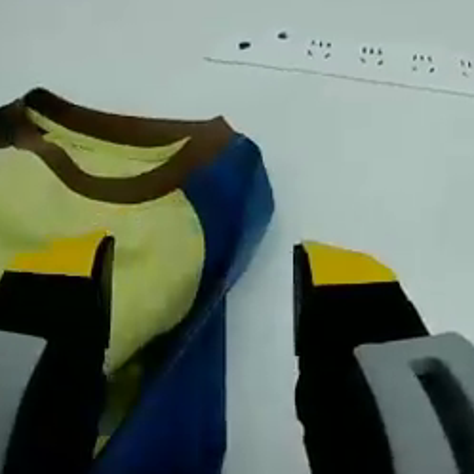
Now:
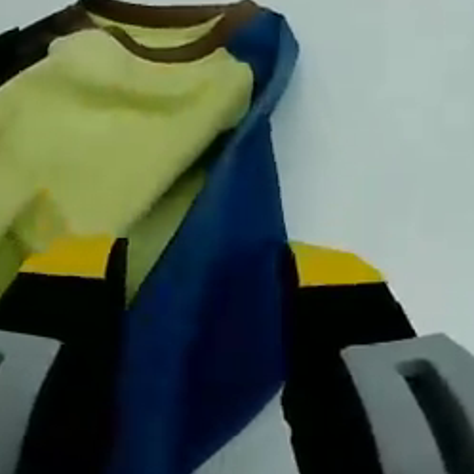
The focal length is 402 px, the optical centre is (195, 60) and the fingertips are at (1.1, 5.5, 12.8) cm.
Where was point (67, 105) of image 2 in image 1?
out of view
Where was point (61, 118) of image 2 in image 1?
out of view
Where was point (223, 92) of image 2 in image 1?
[168, 261]
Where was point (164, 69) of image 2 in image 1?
[107, 212]
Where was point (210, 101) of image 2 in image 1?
[158, 268]
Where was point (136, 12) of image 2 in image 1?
[88, 118]
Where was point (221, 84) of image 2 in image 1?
[168, 249]
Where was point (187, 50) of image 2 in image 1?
[139, 184]
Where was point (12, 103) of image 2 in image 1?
out of view
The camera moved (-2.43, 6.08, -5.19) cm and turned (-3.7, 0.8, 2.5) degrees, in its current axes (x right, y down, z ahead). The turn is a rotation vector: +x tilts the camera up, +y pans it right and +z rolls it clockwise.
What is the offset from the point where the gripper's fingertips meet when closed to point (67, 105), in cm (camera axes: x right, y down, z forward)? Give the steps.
In image 1: out of view, so can't triangulate
Estimated depth ≈ 22.7 cm
Right of the camera ≈ -7.5 cm
Down from the camera ≈ 2.7 cm
From the fingertips = (right, down, depth) − fingertips = (-7.5, 2.7, 22.7) − (1.1, 5.5, 12.8) = (-8.6, -2.8, 9.9) cm
Between the fingers? no
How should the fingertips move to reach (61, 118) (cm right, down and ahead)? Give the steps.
In image 1: out of view, so can't triangulate
Estimated depth ≈ 22.0 cm
Right of the camera ≈ -7.7 cm
Down from the camera ≈ 3.4 cm
From the fingertips = (right, down, depth) − fingertips = (-7.7, 3.4, 22.0) − (1.1, 5.5, 12.8) = (-8.8, -2.1, 9.2) cm
Between the fingers? no
